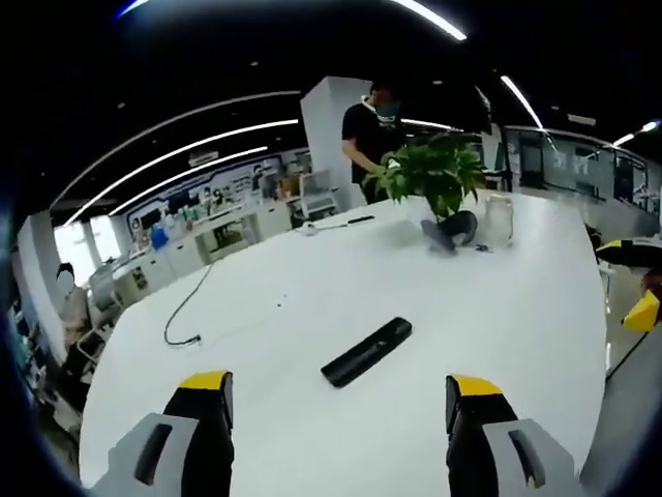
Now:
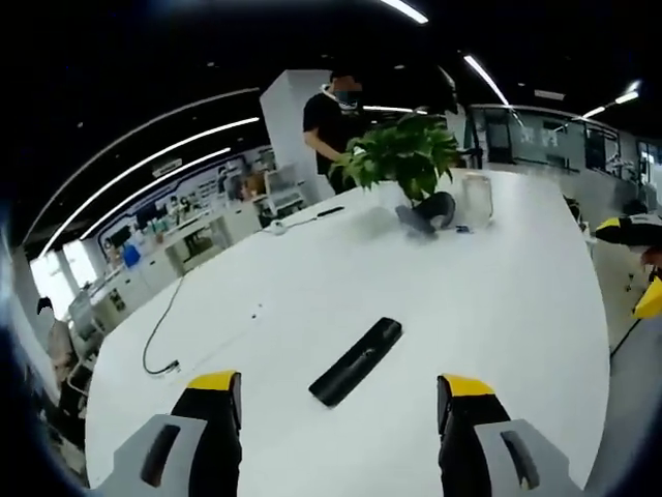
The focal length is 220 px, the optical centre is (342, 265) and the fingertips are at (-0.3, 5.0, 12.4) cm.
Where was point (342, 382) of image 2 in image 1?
[353, 367]
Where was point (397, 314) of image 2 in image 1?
[409, 315]
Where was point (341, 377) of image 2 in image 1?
[352, 363]
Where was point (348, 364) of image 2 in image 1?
[360, 353]
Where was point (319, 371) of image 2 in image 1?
[332, 357]
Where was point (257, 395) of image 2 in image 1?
[270, 372]
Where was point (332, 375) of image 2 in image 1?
[344, 360]
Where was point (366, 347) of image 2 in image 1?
[378, 340]
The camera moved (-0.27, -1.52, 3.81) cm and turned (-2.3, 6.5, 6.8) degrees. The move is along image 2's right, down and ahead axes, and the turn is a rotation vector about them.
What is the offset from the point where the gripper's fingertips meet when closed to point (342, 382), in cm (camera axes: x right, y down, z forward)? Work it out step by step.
In image 1: (353, 367)
Lens distortion: too large to triangulate
Depth ≈ 23.6 cm
Right of the camera ≈ 0.0 cm
Down from the camera ≈ 13.9 cm
Offset = (right, down, depth) − fingertips = (0.0, 13.9, 23.6) − (-0.3, 5.0, 12.4) = (0.3, 8.9, 11.2) cm
Between the fingers? no
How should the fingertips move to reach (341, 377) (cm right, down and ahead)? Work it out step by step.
In image 1: (352, 363)
Lens distortion: too large to triangulate
Depth ≈ 24.2 cm
Right of the camera ≈ -0.1 cm
Down from the camera ≈ 13.5 cm
Offset = (right, down, depth) − fingertips = (-0.1, 13.5, 24.2) − (-0.3, 5.0, 12.4) = (0.2, 8.5, 11.8) cm
Between the fingers? no
